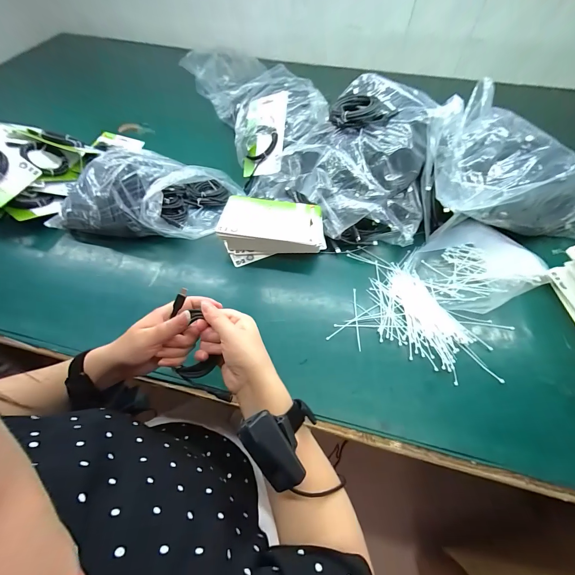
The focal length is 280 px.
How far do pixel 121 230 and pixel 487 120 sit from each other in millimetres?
715

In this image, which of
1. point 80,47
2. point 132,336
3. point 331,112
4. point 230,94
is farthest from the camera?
point 80,47

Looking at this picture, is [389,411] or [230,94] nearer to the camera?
[389,411]

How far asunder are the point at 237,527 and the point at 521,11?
5.378ft

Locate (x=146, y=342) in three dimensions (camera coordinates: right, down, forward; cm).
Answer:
(-15.8, 6.2, 31.2)

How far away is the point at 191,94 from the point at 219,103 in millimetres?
87

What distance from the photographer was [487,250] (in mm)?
525

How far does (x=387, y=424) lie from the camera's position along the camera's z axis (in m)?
0.38

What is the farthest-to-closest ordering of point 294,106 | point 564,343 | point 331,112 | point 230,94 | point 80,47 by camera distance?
point 80,47 → point 230,94 → point 294,106 → point 331,112 → point 564,343

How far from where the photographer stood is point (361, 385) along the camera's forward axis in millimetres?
405

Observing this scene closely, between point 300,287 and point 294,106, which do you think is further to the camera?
point 294,106

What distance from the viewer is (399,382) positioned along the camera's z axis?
406 mm

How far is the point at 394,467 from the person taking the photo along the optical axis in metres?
1.04

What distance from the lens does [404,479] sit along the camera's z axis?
3.333 feet

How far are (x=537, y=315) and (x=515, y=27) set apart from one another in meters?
1.22

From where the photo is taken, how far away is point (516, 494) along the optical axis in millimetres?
865

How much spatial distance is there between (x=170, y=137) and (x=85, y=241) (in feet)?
1.82

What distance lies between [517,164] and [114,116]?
1.19m

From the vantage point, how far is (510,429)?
14.60 inches

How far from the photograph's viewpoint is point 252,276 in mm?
504

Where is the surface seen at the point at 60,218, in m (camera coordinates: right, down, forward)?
(-0.444, -0.135, 0.542)

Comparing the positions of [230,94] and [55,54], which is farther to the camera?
[55,54]

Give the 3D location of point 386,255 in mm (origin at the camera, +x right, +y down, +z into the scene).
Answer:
(208, -66, 581)
